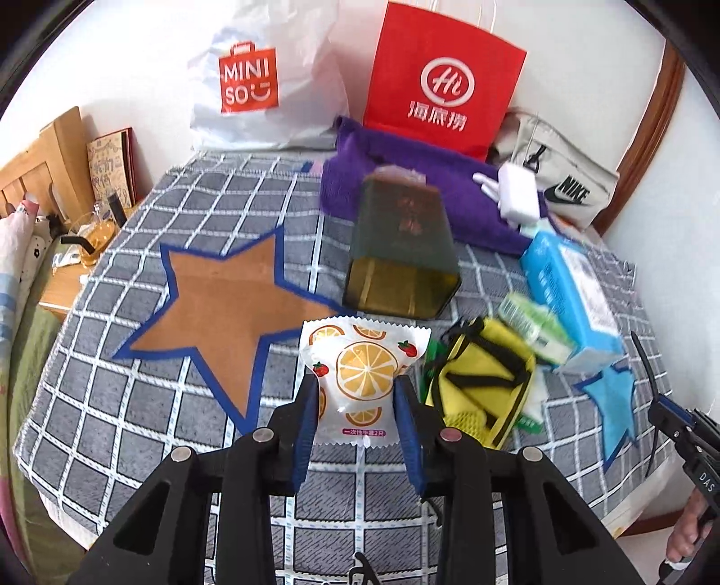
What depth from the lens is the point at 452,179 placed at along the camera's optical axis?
0.389 meters

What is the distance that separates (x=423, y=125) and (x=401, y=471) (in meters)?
0.466

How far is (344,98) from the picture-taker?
32.9 cm

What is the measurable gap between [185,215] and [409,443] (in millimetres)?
308

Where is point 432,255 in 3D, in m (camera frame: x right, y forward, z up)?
(0.053, 0.186, 0.040)

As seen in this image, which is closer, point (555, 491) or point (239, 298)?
point (555, 491)

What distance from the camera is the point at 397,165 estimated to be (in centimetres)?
37.6

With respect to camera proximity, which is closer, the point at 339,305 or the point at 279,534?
the point at 279,534

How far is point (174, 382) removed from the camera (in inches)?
6.39

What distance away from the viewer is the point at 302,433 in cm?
8.0

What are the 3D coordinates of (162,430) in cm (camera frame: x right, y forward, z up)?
(-13.1, 14.1, -8.0)

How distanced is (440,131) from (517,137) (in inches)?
6.34

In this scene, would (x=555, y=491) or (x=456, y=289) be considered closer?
(x=555, y=491)

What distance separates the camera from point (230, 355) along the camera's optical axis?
18.2 centimetres

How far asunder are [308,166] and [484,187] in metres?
0.281

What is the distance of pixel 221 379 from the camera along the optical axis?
0.172 meters

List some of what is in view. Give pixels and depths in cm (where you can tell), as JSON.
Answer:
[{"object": "open dark tin", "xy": [400, 251], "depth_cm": 18.2}, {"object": "purple towel", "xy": [454, 176], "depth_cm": 39.7}, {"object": "Miniso bag", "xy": [252, 81]}, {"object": "red bag", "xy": [441, 76]}, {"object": "brown star", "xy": [224, 293], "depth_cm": 20.8}]

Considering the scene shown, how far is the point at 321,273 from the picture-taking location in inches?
9.27
